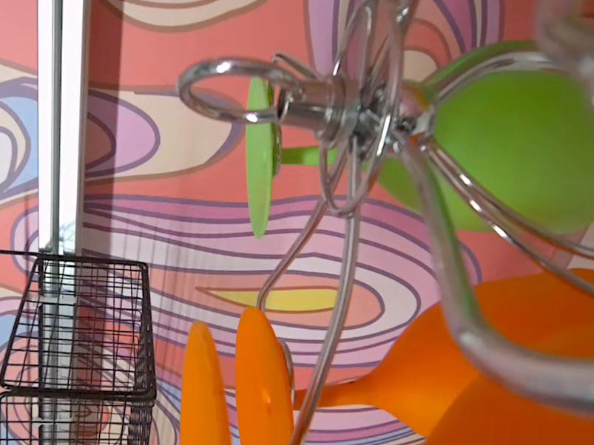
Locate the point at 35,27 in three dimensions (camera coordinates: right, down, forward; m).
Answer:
(-0.195, -0.134, 0.355)

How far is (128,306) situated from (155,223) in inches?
3.43

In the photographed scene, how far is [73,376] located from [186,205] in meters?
0.183

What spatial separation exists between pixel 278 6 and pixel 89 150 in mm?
183

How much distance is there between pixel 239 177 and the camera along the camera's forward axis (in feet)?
1.432

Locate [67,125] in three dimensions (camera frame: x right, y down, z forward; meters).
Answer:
(-0.169, -0.066, 0.349)

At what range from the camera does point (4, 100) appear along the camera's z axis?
368 millimetres

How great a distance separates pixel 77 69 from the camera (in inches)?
13.06

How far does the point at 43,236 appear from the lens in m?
0.369

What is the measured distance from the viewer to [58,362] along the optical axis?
415mm

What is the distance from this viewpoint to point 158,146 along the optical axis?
0.411 metres

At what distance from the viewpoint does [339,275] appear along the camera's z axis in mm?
498

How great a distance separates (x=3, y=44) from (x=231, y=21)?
0.171m

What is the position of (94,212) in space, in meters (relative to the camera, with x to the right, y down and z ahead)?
(-0.182, -0.008, 0.420)

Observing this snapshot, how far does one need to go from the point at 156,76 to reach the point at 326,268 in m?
0.229

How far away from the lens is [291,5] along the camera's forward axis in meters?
0.391

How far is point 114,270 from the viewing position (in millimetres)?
400
